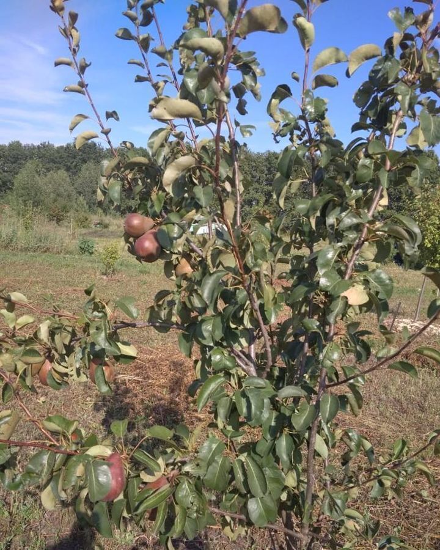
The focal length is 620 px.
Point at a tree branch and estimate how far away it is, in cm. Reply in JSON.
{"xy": [374, 202], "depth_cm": 119.3}
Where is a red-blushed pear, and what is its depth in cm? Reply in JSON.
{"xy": [115, 476], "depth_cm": 108.7}
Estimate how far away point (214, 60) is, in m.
0.930
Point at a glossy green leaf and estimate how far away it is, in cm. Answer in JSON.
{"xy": [260, 19], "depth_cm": 91.3}
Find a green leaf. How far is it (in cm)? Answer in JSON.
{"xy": [175, 109], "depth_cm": 101.0}
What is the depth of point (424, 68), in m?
1.109
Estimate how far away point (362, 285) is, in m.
1.141
